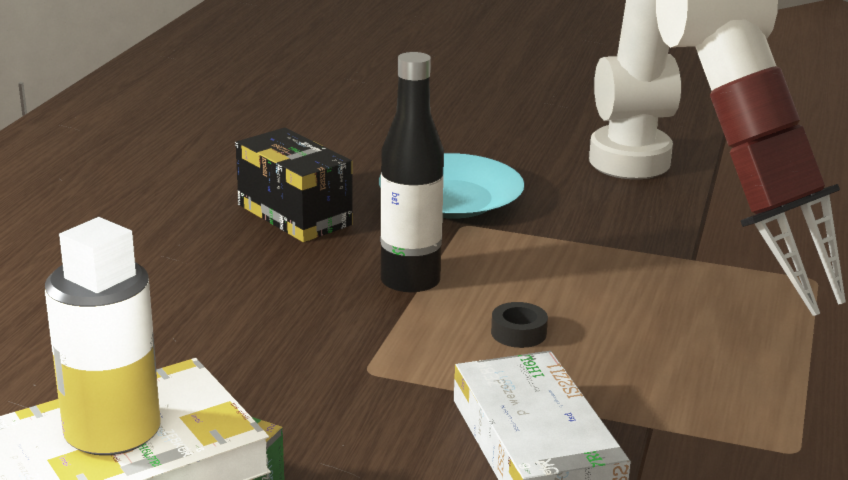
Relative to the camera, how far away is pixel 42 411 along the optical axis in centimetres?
94.3

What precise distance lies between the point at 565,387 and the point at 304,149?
0.468m

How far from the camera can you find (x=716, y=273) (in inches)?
53.39

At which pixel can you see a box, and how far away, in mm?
[294,183], 1380 mm

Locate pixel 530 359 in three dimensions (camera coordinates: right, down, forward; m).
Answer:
(0.090, 0.101, 1.130)

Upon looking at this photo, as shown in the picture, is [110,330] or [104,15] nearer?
[110,330]

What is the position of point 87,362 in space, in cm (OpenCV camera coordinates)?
(-21.7, 7.9, 86.0)

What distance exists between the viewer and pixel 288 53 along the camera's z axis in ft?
6.368

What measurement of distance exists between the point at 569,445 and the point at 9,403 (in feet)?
1.548

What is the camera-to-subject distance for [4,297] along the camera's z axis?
1.284 m

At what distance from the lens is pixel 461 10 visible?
214.6 centimetres

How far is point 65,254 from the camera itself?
2.802 ft

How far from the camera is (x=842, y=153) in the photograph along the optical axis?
3652 millimetres

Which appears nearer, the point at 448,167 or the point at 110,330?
the point at 110,330

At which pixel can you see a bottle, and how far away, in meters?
(412, 184), 1.256 meters

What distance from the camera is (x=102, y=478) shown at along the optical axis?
0.875 metres

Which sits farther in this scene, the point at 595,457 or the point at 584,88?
the point at 584,88

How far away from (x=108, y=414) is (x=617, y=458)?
14.93 inches

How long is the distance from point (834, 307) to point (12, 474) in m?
2.314
